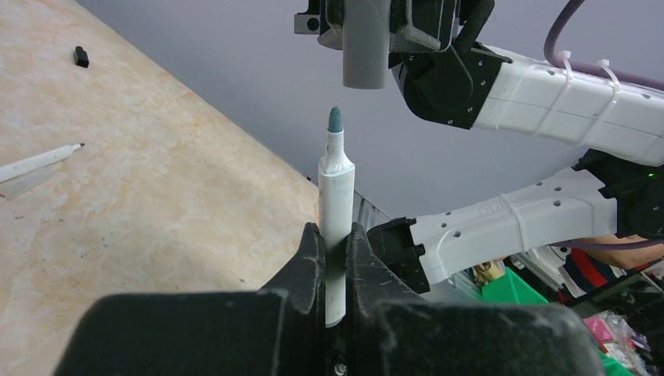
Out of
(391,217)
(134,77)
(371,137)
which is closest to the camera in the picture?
(134,77)

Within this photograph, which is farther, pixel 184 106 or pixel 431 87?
pixel 184 106

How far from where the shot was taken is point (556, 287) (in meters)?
1.239

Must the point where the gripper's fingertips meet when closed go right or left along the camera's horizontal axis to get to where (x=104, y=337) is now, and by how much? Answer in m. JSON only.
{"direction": "left", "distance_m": 0.022}

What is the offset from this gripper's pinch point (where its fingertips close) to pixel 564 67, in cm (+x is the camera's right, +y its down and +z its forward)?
(18.3, -11.6, 12.0)

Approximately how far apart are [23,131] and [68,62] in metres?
0.157

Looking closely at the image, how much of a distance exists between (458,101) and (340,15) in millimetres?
181

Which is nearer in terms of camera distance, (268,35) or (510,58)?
(510,58)

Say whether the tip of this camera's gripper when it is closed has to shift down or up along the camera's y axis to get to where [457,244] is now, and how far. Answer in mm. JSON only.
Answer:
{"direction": "down", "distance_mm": 41}

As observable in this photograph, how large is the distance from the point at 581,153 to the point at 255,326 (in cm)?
76.9

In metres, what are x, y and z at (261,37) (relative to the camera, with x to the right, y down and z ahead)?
(-0.138, -0.273, 0.610)

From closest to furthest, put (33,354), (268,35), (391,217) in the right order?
(33,354) → (268,35) → (391,217)

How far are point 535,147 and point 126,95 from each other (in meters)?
0.698

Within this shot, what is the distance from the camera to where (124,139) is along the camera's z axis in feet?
1.370

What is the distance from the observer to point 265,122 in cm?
68.7

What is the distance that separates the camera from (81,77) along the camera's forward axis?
44.0 cm

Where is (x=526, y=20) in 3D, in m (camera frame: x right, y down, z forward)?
(0.302, -0.267, 0.535)

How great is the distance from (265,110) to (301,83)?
3.64 inches

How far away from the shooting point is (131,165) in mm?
398

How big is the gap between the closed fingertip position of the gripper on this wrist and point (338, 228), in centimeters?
2.9

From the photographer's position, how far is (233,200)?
1.546ft

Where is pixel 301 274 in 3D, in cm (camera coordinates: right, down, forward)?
(-1.0, 2.3, 8.9)

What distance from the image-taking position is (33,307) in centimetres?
25.2

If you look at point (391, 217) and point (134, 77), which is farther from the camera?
point (391, 217)

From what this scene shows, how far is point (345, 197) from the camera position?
114mm

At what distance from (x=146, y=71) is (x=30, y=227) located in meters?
0.342

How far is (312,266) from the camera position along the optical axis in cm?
9.5
